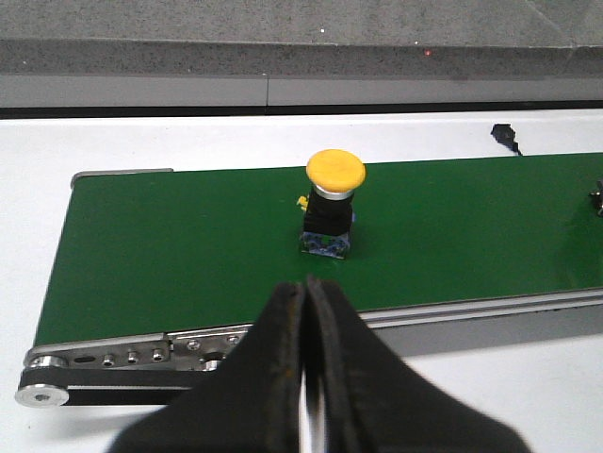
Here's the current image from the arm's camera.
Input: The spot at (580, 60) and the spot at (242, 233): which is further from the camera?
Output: The spot at (580, 60).
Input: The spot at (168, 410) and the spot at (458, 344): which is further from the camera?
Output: The spot at (458, 344).
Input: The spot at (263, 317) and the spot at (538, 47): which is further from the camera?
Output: The spot at (538, 47).
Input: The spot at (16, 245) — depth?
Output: About 15.9 inches.
